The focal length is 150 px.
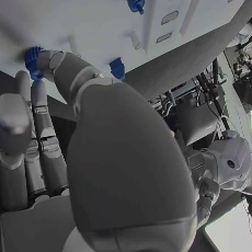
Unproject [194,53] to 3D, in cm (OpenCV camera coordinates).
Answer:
(19.2, -14.6, 37.3)

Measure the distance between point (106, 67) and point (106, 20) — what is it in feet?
0.28

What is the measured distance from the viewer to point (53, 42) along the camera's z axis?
0.372ft

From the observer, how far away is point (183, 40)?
9.93 inches

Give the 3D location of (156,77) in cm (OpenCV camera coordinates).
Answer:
(8.5, -10.2, 40.0)

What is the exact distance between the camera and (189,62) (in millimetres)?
434

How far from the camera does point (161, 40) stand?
20.1 cm

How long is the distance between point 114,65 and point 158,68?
0.601ft

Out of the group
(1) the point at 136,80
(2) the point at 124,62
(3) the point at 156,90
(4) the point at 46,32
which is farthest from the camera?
(3) the point at 156,90

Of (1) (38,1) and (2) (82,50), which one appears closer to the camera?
(1) (38,1)

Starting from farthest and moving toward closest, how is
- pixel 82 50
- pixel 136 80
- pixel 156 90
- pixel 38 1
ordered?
pixel 156 90 > pixel 136 80 > pixel 82 50 > pixel 38 1

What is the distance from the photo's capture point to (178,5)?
0.14m

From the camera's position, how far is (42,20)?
8.7 cm

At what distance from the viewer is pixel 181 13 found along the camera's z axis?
16.1cm

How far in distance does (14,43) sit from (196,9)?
0.21 m

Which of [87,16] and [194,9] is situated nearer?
[87,16]

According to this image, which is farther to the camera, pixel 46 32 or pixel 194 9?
pixel 194 9

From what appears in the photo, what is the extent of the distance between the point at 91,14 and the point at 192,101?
1.68m

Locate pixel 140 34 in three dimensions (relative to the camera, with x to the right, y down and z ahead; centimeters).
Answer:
(2.3, -8.9, 17.3)

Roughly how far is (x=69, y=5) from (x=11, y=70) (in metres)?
0.08

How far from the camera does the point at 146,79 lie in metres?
0.38

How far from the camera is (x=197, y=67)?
54.6cm
